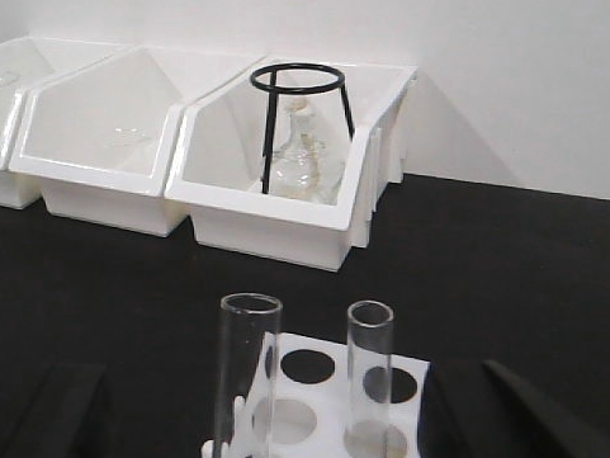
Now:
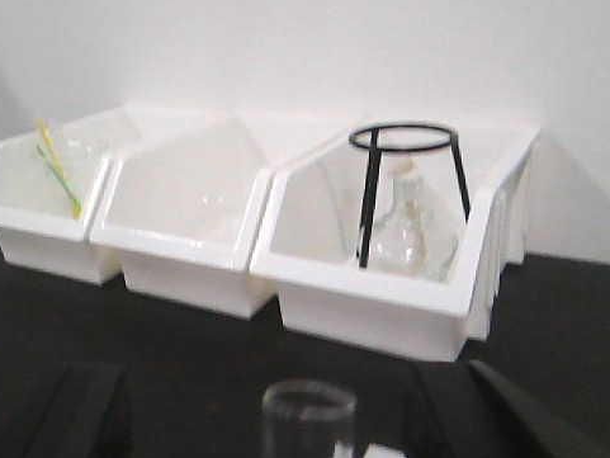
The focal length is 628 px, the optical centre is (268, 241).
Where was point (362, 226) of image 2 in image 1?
[263, 156]
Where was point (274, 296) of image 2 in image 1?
[187, 217]
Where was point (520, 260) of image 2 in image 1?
[399, 179]
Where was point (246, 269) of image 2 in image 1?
[161, 195]
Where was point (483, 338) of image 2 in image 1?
[364, 245]
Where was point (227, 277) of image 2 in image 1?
[144, 201]
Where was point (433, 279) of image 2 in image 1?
[324, 200]
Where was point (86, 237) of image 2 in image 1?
[6, 167]
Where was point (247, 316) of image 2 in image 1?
[164, 234]
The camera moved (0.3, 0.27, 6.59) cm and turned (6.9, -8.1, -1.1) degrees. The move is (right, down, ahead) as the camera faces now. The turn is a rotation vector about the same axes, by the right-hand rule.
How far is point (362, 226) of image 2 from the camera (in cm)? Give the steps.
Match in image 1: (263, 156)
Lens distortion: small
With the camera's turn undone = (263, 156) rotated by (-6.9, 8.1, 1.1) degrees = (353, 233)
Shift in x = 353 − 362 = -9 px, too small to triangulate
Estimated depth ≈ 47.3 cm
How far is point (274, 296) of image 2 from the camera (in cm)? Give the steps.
Match in image 1: (187, 217)
Lens distortion: small
With the camera's turn undone = (187, 217) rotated by (-6.9, 8.1, 1.1) degrees = (276, 292)
Shift in y = 292 − 296 = -4 px, too small to triangulate
Estimated depth ≈ 52.3 cm
